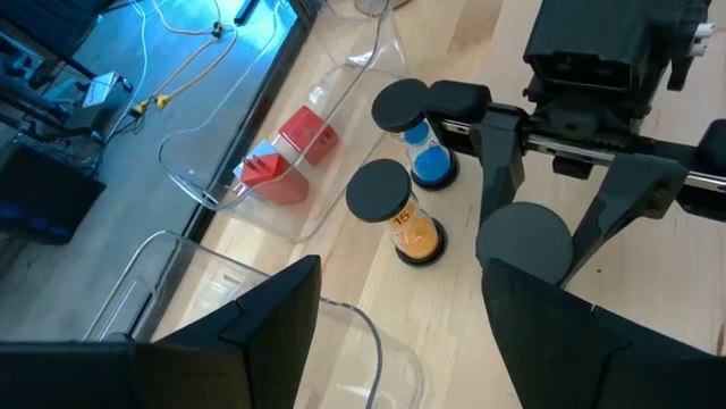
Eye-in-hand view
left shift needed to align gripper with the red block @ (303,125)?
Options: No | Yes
Yes
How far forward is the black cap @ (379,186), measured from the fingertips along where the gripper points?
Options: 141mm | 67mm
141mm
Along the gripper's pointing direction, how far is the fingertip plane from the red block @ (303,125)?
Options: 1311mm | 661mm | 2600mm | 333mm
333mm
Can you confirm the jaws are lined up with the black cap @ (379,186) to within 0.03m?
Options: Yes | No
Yes
